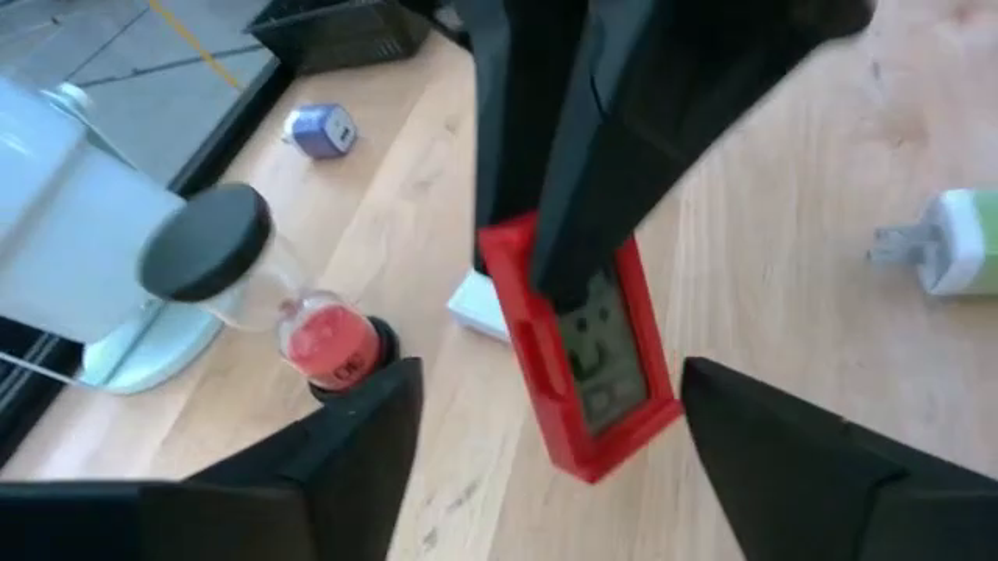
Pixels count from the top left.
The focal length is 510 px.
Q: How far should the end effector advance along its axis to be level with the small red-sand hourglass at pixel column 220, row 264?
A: Roughly 4.6 cm ahead of the tips.
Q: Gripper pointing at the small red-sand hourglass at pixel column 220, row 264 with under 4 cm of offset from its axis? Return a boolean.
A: False
